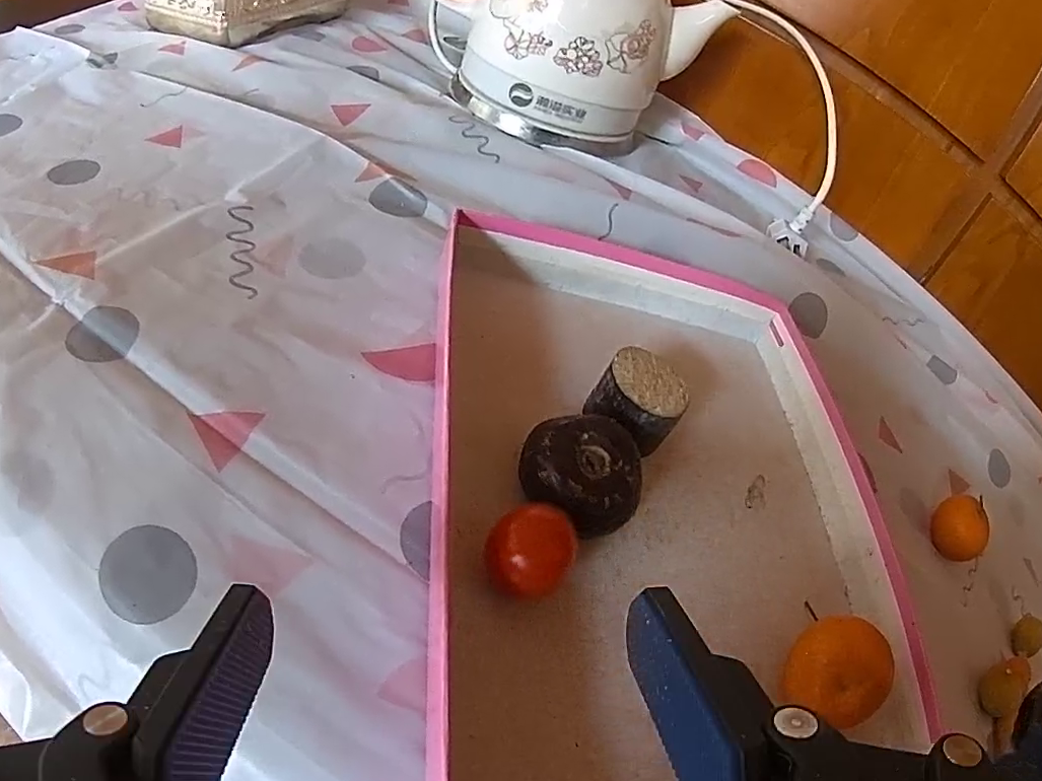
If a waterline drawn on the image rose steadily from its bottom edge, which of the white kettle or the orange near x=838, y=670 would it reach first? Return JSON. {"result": "the orange"}
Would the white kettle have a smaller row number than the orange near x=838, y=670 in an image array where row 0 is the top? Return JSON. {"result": "yes"}
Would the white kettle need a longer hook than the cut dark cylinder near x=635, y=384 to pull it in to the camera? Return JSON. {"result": "yes"}
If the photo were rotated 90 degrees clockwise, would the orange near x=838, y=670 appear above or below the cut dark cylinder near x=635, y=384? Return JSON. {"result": "below"}
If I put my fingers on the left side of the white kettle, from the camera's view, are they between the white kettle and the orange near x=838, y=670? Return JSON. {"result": "no"}
